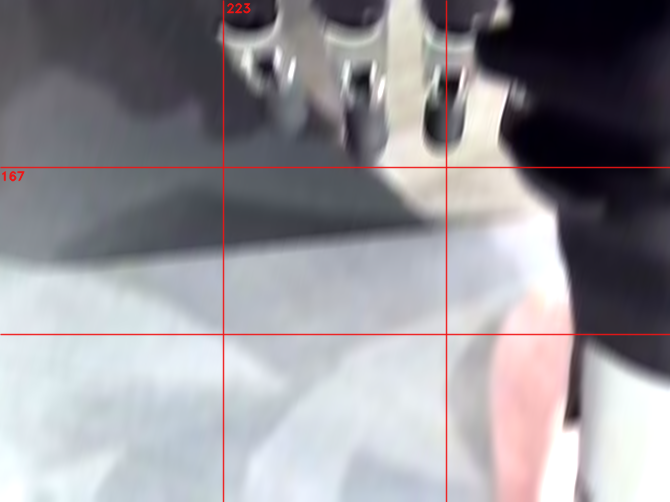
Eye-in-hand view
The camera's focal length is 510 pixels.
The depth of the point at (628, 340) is 2.8 inches.
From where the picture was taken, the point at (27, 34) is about 6.1 inches away.
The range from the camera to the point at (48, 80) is 7.0 inches.
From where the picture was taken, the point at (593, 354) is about 3.2 inches away.
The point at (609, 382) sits 3.1 inches from the camera.
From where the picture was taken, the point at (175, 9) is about 5.5 inches away.
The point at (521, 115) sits 2.9 inches from the camera.
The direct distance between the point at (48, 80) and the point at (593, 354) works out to 7.1 inches.
